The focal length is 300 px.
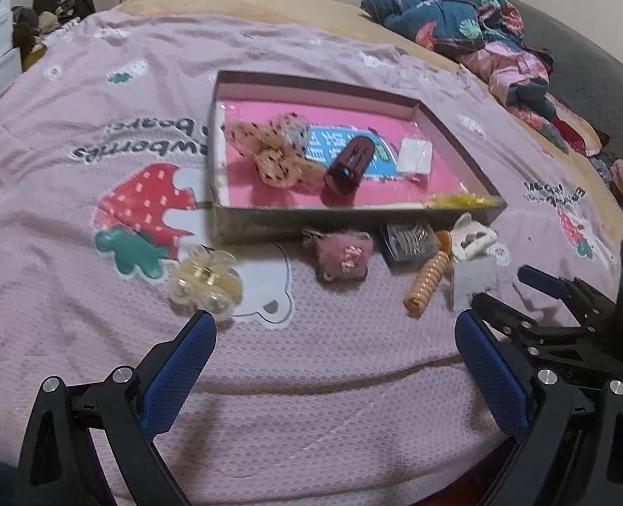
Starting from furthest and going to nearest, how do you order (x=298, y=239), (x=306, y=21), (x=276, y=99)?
1. (x=306, y=21)
2. (x=276, y=99)
3. (x=298, y=239)

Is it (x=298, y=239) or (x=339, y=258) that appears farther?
(x=298, y=239)

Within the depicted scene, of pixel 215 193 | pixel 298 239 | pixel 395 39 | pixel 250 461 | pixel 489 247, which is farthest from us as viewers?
pixel 395 39

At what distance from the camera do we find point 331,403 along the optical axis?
0.159 m

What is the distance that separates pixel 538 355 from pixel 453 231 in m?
0.146

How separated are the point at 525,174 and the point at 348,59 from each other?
0.404 meters

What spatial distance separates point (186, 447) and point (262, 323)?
0.302 feet

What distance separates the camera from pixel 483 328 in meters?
0.092

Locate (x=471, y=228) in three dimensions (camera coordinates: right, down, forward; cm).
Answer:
(15.3, -2.2, 25.4)

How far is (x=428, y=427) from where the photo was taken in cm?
16.1

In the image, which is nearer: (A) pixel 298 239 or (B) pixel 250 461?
(B) pixel 250 461

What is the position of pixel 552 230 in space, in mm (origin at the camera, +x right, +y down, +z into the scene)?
(365, -28, 338)

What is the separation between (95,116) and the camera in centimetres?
23.8

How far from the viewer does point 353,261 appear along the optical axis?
7.76 inches

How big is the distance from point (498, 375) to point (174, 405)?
4.00 inches

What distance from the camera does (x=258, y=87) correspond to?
318mm

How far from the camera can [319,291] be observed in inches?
7.97

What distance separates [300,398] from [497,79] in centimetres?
111.4

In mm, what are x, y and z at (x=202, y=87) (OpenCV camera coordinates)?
(-142, -204, 311)

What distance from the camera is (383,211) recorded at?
0.214 m

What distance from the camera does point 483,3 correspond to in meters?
0.763

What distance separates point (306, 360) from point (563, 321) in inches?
11.66

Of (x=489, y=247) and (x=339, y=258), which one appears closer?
(x=339, y=258)
